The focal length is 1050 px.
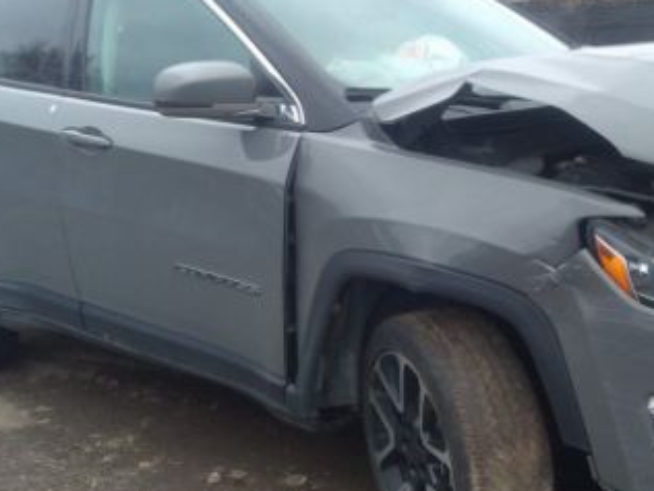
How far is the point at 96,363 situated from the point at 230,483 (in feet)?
5.14

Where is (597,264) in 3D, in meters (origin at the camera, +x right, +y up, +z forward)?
(0.60, -0.04, 2.30)

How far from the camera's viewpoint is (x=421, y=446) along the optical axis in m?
2.77

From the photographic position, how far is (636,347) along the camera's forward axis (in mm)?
2240

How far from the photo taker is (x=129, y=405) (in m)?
4.40

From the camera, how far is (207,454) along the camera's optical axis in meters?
3.83

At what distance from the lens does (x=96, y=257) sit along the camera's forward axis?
3.73 meters

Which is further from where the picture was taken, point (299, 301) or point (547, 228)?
point (299, 301)

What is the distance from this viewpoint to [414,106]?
8.86 ft

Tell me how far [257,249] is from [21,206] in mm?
1341

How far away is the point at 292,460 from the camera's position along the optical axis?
3.73 m

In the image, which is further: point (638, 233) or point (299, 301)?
point (299, 301)

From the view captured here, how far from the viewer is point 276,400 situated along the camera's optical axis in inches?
124

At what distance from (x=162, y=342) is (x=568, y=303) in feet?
5.43

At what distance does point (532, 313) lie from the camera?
2399mm

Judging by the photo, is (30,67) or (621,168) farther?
(30,67)

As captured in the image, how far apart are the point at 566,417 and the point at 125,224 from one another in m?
1.73

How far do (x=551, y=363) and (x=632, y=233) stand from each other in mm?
356

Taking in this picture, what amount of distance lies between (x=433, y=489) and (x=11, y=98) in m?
2.33

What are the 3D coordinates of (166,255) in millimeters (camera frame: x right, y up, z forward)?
(-508, -35, 3416)

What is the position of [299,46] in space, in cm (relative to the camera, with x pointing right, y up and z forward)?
(-8, 59, 316)

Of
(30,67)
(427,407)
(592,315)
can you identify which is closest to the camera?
(592,315)

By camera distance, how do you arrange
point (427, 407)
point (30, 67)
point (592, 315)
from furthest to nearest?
point (30, 67) > point (427, 407) > point (592, 315)
